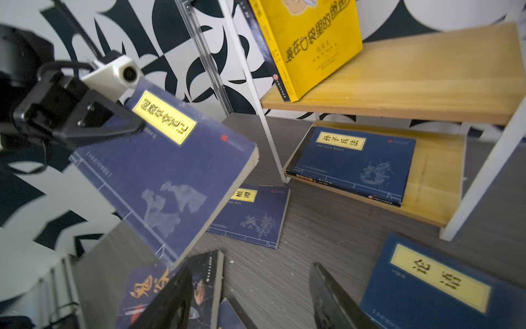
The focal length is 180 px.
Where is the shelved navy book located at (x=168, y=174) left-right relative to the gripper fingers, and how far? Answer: left 8.3 cm
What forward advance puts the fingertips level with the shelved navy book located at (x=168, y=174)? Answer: 10.6 cm
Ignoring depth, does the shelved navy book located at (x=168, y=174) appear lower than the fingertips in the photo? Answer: no
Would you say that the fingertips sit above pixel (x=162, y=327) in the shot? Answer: yes
